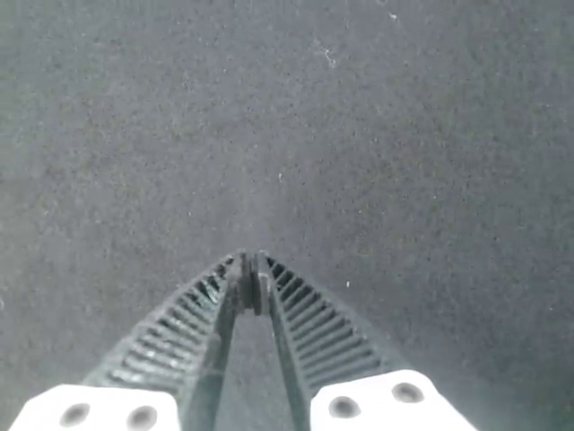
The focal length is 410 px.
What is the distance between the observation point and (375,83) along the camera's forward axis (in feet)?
0.51

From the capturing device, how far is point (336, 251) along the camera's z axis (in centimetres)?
15.3

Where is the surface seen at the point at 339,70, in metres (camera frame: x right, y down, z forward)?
(0.022, -0.054, 0.158)

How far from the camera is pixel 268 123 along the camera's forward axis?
16.0 cm

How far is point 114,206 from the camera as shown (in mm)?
165

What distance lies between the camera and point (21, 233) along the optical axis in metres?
0.17

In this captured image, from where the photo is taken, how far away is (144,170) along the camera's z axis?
0.540 feet

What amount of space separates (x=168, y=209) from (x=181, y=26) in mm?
74

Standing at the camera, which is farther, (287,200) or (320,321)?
(287,200)

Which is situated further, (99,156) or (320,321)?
(99,156)

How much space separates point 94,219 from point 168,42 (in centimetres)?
7.7

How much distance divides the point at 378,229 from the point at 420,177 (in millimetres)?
25

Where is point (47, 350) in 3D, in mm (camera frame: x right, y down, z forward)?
(-95, 57, 165)

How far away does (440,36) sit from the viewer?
0.15 metres

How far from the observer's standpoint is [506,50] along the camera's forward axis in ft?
0.49

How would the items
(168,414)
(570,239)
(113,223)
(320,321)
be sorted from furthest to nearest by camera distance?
(113,223) > (570,239) > (320,321) > (168,414)

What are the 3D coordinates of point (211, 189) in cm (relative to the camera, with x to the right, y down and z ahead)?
(-2.8, -0.8, 16.1)

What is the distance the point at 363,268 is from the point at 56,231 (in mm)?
124

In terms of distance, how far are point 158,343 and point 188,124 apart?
9.8 cm

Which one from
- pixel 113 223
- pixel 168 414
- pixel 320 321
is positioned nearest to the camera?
pixel 168 414

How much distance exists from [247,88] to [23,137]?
9.7 cm

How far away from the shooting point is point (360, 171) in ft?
0.51
